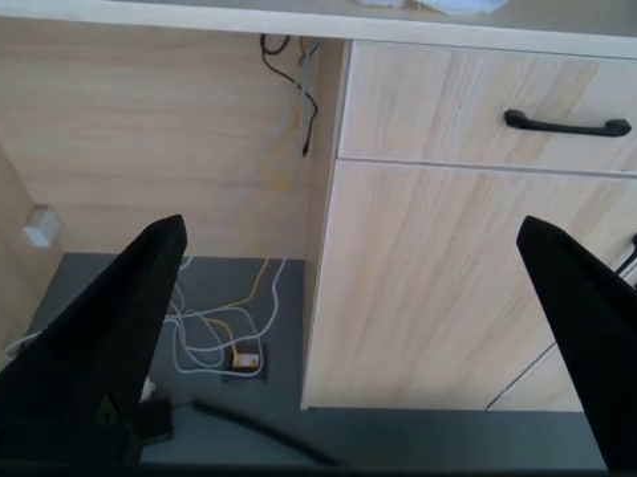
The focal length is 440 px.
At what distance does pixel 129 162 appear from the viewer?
1.097 metres

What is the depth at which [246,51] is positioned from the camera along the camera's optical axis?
0.888m

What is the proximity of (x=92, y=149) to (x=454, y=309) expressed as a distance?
0.898 meters

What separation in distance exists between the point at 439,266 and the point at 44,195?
1053mm

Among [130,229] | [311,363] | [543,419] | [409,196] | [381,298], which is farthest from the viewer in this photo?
[130,229]

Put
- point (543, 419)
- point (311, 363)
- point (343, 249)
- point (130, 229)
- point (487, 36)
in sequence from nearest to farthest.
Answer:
point (487, 36)
point (343, 249)
point (311, 363)
point (543, 419)
point (130, 229)

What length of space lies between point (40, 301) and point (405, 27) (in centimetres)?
126.6

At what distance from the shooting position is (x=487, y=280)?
65.7 cm

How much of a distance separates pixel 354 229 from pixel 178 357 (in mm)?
808

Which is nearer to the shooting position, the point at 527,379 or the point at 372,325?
the point at 372,325

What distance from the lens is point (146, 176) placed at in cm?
113.4

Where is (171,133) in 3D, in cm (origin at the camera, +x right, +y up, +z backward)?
(-33.7, 24.3, -103.7)

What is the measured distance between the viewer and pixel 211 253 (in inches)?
53.66

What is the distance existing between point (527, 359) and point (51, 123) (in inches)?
44.94

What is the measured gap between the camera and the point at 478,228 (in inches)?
22.36

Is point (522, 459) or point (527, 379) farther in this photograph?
point (522, 459)

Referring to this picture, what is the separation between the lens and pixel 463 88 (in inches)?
16.38

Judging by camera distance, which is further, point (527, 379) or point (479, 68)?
point (527, 379)

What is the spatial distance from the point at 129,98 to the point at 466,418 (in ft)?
3.570

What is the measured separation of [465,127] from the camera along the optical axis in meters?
0.450

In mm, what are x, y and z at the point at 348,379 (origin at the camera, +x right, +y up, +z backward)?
(64, -298, -930)

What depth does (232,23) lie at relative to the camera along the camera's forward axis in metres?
0.367

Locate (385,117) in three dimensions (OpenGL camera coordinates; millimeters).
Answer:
(66, 119, -439)
